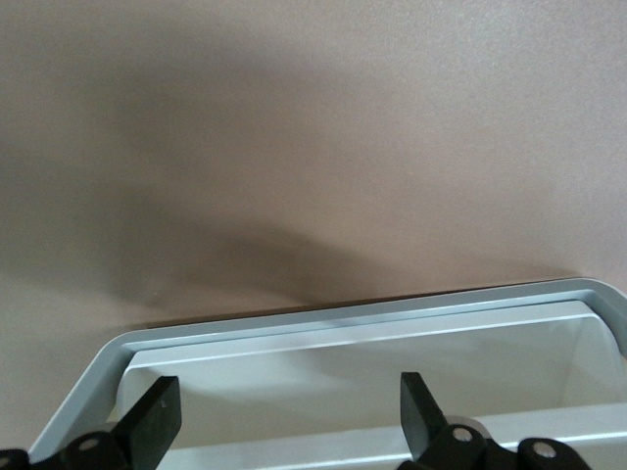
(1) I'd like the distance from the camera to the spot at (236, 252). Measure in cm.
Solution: 20.1 centimetres
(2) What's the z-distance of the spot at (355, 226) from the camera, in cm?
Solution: 19.2 centimetres
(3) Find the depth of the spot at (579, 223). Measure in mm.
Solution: 190 millimetres
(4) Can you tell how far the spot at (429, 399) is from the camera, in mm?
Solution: 125 millimetres
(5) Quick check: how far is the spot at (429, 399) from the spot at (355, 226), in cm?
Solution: 9.2 centimetres
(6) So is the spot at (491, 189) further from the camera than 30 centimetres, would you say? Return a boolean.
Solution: false
